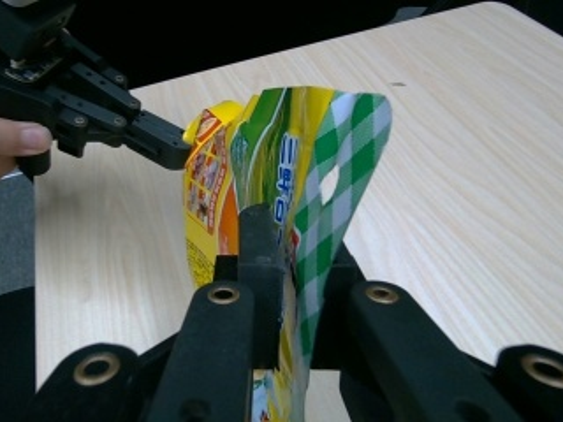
Camera distance of the point at (95, 299)? Report lengths in m. No need to be exact.
0.27m
At what distance from the camera does the point at (556, 132) appear? Report lengths in m. No need to be exact.
0.38m
Work out how far the point at (460, 64) is from the camera's viewpoint. Report lengths in m. No need to be exact.
0.44m
